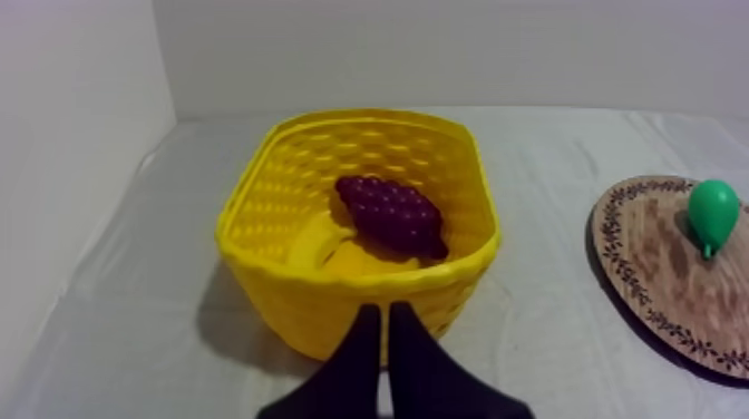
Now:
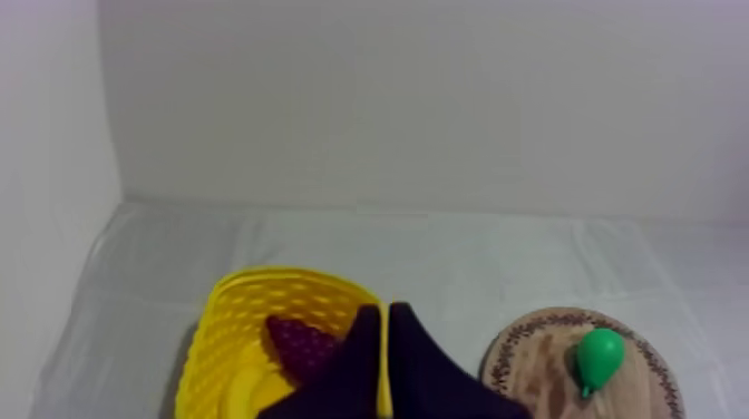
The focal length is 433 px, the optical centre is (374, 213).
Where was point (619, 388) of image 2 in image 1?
[740, 249]
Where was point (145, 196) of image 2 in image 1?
[201, 117]
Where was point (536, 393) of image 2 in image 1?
[655, 253]
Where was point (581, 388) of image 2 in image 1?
[701, 249]
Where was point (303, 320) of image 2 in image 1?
[380, 177]
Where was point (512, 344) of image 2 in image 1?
[616, 205]
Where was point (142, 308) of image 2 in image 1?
[193, 204]
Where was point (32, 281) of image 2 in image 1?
[71, 171]
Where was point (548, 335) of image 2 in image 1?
[653, 200]
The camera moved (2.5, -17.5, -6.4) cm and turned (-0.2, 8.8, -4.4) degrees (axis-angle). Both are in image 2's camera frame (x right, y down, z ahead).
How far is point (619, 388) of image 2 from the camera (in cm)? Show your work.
In image 1: (740, 249)
Lens distortion: too large to triangulate
Depth ≈ 50.2 cm
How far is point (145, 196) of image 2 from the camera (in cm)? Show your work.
In image 1: (201, 117)
Lens distortion: too large to triangulate
Depth ≈ 74.2 cm
